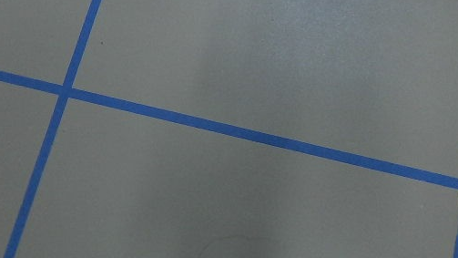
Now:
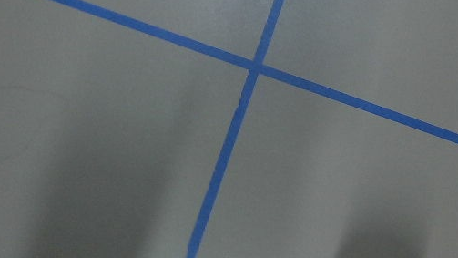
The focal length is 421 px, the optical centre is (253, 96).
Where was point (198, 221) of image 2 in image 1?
out of view
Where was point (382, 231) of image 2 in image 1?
out of view
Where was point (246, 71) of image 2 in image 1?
out of view
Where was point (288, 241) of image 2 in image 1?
out of view
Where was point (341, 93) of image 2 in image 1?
out of view
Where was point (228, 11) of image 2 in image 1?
[428, 128]
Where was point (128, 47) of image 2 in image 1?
[334, 182]
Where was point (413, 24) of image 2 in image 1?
out of view
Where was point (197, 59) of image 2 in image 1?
[405, 186]
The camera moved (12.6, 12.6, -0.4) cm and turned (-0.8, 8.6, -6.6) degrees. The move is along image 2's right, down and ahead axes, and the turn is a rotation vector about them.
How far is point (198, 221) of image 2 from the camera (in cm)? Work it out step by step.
Match in image 1: out of view, so can't triangulate
Depth by eye ≈ 38.3 cm
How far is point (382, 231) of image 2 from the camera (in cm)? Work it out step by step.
Match in image 1: out of view, so can't triangulate
Depth by eye ≈ 40.5 cm
